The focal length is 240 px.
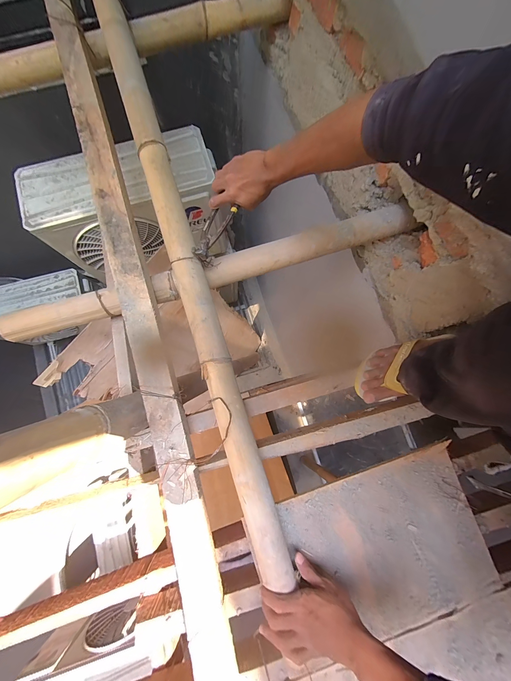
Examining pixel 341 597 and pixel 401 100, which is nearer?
pixel 401 100

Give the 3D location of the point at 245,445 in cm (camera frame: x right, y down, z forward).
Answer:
(-1.7, 17.3, 39.2)

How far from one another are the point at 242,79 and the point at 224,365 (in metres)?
1.120

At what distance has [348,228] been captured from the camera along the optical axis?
522 millimetres

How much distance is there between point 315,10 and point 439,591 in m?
1.132

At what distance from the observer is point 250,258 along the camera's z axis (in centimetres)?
51.9

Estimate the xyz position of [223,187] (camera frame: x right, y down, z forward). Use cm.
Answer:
(-5.7, -26.8, 43.9)

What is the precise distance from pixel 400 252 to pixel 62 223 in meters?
1.002

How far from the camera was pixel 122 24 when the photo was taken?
0.531m

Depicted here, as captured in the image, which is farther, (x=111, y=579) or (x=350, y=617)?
(x=111, y=579)

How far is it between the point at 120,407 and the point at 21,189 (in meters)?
0.920

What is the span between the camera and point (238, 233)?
5.596 feet

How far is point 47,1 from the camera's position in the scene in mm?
540

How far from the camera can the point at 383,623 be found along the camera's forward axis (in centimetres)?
39.0

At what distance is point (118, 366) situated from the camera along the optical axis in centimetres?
53.4

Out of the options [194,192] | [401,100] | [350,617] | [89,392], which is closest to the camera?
[401,100]

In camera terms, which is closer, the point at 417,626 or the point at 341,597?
the point at 341,597

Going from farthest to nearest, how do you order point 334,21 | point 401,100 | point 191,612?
point 334,21 → point 191,612 → point 401,100

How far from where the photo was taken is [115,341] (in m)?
0.549

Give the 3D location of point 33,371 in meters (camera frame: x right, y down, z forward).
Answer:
(-1.586, 0.230, 1.723)

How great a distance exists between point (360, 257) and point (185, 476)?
25.87 inches

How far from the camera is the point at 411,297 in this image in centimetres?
55.1

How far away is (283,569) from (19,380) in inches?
82.88
